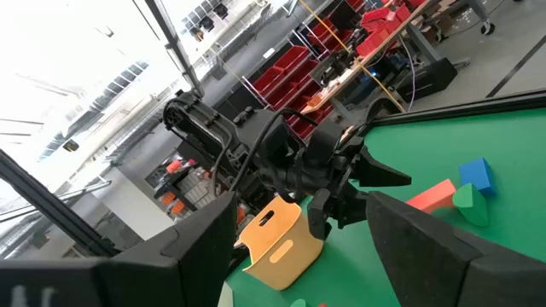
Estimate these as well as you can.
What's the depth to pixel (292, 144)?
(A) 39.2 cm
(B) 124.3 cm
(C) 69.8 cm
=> A
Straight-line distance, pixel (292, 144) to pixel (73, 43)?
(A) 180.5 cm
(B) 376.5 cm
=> B
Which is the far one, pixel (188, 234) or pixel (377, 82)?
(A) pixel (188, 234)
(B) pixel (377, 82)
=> B
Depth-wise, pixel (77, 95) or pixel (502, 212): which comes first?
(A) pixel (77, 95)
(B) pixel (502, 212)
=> B
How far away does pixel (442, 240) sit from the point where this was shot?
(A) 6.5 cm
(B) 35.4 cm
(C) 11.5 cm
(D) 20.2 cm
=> A
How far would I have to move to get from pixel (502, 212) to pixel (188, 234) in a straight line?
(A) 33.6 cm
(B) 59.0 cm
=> A
